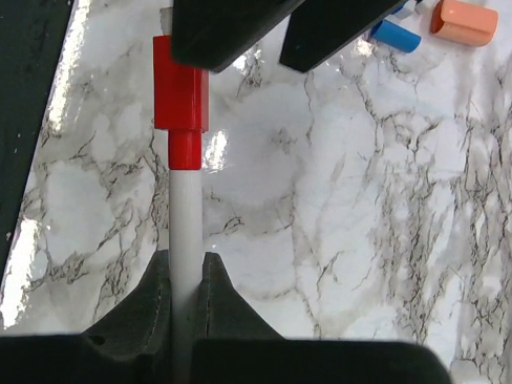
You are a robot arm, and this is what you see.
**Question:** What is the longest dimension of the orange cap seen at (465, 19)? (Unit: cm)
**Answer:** About 4.2 centimeters.

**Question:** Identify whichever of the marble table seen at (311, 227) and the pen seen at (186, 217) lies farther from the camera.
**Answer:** The marble table is further away.

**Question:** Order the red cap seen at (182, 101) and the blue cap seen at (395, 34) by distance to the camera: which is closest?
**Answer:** That's the red cap.

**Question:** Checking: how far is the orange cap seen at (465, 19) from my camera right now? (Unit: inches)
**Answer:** Roughly 10.2 inches from the viewpoint.

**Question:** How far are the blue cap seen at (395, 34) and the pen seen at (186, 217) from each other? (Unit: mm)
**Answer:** I'd say 228 millimeters.

